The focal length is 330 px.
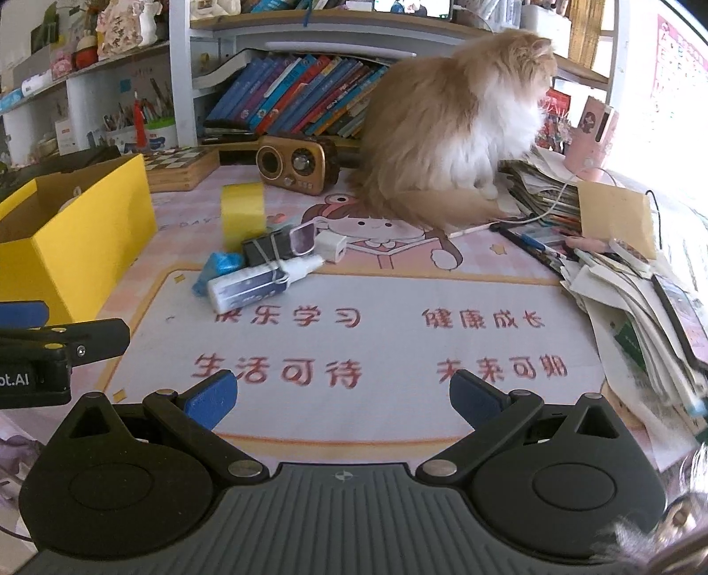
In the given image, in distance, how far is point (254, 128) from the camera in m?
0.651

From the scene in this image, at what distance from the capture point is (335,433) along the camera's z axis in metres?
0.210

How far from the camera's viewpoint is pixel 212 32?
0.534m

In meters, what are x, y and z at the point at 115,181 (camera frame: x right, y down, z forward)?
(-0.252, -0.126, 0.291)

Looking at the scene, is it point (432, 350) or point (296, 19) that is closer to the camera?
point (432, 350)

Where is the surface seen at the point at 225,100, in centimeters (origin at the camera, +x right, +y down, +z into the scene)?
(-25.9, -43.3, 61.7)

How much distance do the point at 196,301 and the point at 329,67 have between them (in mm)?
563

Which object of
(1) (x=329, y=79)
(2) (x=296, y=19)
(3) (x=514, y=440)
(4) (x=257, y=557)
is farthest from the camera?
(1) (x=329, y=79)

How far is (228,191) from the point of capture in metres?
0.300

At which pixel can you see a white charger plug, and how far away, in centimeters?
(332, 248), 35.3 centimeters

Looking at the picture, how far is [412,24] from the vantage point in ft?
1.510

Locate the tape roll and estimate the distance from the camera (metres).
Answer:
[242,212], 0.294 metres

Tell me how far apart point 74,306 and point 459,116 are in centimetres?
52.2

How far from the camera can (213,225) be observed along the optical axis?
1.390 ft

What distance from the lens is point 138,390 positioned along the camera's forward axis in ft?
0.719

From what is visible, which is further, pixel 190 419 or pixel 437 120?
pixel 437 120

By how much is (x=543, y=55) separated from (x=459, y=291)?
36.8 centimetres

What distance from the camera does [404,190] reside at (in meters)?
0.460

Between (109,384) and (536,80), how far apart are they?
60.9 cm
